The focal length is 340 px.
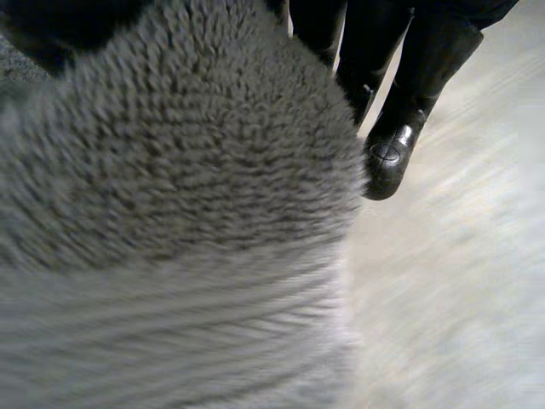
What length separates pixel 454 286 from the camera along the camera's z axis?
1.814 ft

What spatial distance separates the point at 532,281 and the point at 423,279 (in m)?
0.180

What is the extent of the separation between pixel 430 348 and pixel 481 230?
0.231 metres

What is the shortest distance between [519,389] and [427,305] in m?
0.158

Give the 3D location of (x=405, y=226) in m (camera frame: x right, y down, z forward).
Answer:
(0.243, 0.044, 0.598)

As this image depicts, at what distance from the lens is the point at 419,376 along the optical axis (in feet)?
1.607

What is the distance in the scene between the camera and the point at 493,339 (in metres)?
0.514

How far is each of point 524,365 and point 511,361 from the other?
0.017 meters

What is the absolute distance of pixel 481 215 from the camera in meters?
0.600

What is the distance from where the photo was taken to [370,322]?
0.532 m

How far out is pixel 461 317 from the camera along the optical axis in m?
0.530

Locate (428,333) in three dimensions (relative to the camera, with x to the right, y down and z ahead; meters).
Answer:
(0.249, 0.206, 0.520)

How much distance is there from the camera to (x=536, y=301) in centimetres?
53.8

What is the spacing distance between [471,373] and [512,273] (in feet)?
0.615

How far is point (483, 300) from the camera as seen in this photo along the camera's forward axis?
0.542 metres

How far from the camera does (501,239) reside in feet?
1.918

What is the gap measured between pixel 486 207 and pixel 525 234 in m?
0.076

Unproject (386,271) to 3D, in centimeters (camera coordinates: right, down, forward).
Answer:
(19.7, 11.8, 56.7)
